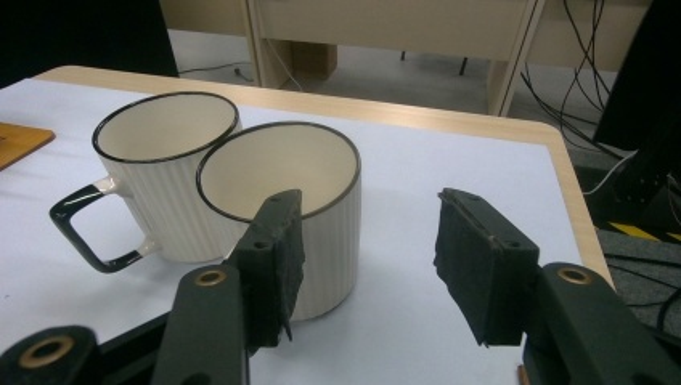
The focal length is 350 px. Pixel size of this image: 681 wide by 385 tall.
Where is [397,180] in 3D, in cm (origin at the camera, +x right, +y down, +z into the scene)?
(5.3, -1.2, 32.6)

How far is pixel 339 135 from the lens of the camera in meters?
0.207

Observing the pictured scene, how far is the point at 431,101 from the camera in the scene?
6.209 ft

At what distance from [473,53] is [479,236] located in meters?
1.631

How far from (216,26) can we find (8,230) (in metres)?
1.724

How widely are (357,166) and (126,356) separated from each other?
13.9cm

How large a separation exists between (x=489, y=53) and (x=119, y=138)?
5.149 feet

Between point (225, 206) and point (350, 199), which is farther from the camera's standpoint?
point (225, 206)

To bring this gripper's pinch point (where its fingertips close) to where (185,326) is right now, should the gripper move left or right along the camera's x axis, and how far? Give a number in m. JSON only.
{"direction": "left", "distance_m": 0.034}

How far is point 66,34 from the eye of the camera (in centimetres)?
121.1

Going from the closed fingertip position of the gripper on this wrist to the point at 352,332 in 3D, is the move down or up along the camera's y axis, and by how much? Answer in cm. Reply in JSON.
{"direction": "down", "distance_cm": 8.0}

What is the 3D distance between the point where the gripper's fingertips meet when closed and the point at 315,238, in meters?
0.060

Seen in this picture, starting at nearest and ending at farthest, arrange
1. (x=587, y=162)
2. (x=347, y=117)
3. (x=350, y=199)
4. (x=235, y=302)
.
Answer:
(x=235, y=302) < (x=350, y=199) < (x=347, y=117) < (x=587, y=162)

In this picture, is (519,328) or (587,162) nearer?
(519,328)

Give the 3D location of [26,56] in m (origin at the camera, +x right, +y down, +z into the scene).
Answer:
(-1.037, -0.450, 1.147)

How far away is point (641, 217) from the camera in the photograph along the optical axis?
48.00 inches

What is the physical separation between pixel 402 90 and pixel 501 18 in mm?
698

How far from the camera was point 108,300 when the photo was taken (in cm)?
23.3

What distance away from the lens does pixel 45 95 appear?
0.476m

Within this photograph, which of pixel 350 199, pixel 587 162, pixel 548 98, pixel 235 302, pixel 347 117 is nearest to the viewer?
pixel 235 302

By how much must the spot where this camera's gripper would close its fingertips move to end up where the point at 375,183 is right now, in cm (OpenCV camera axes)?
(2.3, -1.5, 21.0)

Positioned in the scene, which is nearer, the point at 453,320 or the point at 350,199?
the point at 350,199

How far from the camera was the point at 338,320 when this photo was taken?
0.221m

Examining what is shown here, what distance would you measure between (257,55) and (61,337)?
187.4 centimetres

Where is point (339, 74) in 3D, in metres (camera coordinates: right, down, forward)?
(-0.005, -0.740, 2.180)

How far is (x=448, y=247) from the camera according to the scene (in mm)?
93

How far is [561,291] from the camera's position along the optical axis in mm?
62
